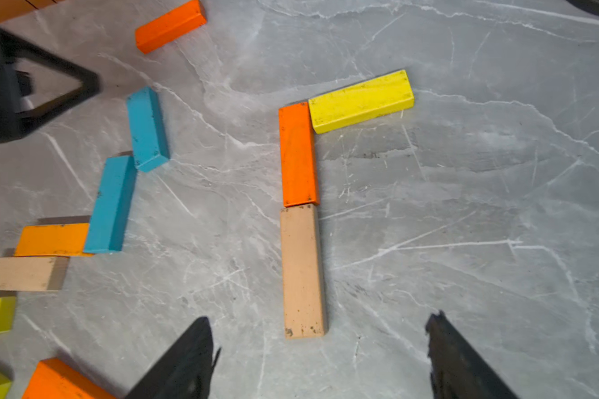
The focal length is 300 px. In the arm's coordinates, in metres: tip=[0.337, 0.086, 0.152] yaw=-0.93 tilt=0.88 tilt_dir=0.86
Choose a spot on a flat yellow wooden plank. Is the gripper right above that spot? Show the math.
Flat yellow wooden plank: at (360, 101)
Spot straight below the gripper: (370, 311)
Offset right in the picture ≈ 0.002 m
Offset up in the picture ≈ 0.160 m
Picture right, in the arm's axes = (cos(yaw), sin(yaw)) = (cos(-0.93), sin(-0.93)) = (0.598, -0.802)
Picture up, in the arm's axes = (-sin(yaw), cos(yaw)) = (0.802, 0.598)
Move = offset right × picture right + offset up × picture up = 0.002 × (0.598, -0.802) + 0.160 × (0.802, 0.598) = (0.130, 0.094) m
Target = tip + move = (0.337, 0.086) + (0.130, 0.094) = (0.467, 0.180) m
Distance to move = √(0.130² + 0.094²) = 0.160 m
Lined up (within 0.02 m)? 0.160 ≥ 0.02, so no
